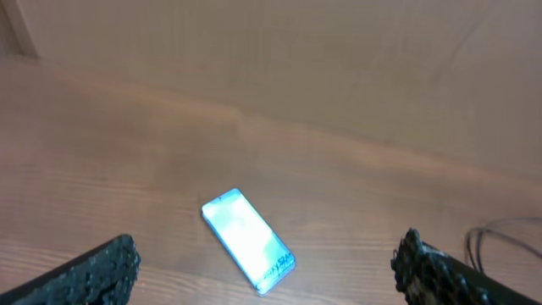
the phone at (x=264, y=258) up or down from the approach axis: down
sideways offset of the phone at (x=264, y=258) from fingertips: left by 1.1 cm
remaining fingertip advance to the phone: 22.7 cm
